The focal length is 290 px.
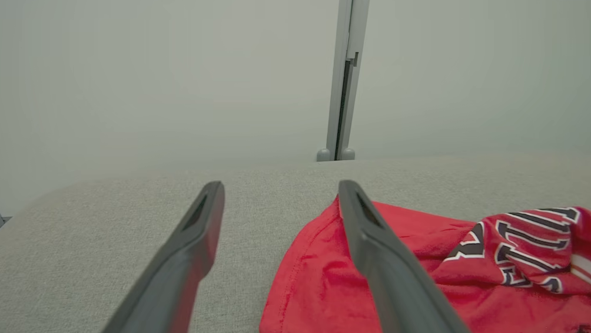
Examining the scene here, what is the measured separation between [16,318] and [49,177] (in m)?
0.701

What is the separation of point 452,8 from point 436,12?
0.042 m

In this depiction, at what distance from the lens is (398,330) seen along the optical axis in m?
0.062

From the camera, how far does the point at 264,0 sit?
648mm

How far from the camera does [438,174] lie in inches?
18.31

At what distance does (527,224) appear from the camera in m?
0.268

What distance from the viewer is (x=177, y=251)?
0.071 m

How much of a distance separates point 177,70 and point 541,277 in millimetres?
747

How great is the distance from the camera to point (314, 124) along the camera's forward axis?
2.677ft

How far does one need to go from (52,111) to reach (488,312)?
92.5 centimetres

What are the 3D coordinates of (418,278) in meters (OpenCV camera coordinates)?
(0.028, 0.026, 0.067)

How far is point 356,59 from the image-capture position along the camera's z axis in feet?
2.441

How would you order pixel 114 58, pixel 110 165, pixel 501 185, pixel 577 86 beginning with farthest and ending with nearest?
pixel 577 86 > pixel 110 165 > pixel 114 58 > pixel 501 185

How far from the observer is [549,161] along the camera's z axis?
542mm

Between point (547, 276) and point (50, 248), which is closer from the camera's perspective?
point (547, 276)

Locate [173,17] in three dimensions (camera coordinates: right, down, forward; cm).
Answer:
(-27.3, -33.5, 63.6)

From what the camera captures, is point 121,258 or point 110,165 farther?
point 110,165

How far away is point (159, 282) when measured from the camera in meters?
0.063

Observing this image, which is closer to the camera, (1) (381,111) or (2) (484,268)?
(2) (484,268)

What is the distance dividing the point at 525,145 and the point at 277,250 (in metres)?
1.026

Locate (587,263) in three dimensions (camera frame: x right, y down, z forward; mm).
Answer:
(260, 87, 250)

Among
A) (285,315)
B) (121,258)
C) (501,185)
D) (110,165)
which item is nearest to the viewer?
(285,315)

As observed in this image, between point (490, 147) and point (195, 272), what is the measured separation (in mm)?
1085
